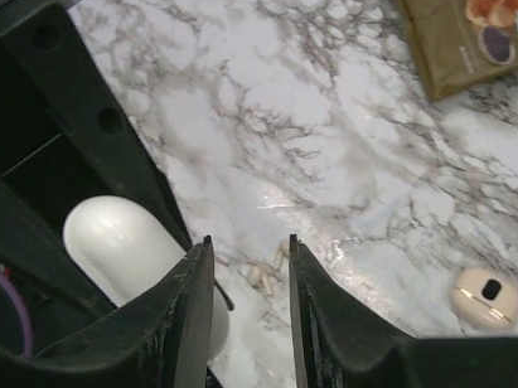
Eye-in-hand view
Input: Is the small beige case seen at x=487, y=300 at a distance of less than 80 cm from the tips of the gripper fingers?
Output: yep
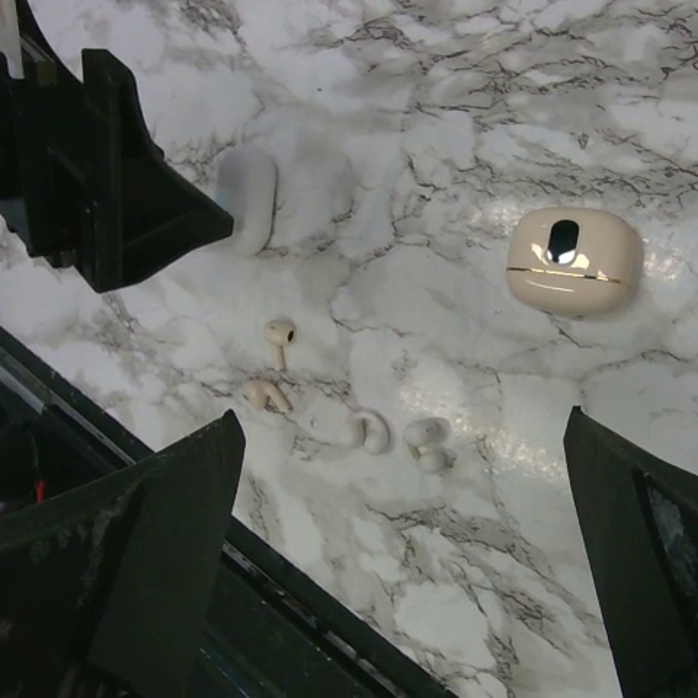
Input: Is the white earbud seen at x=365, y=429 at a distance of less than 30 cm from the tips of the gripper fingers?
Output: yep
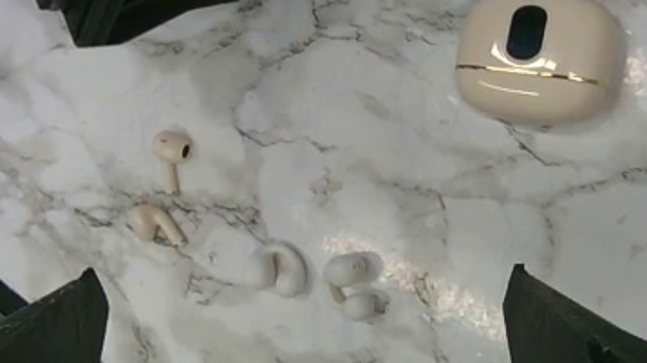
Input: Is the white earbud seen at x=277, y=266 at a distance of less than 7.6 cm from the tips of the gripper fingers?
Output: nope
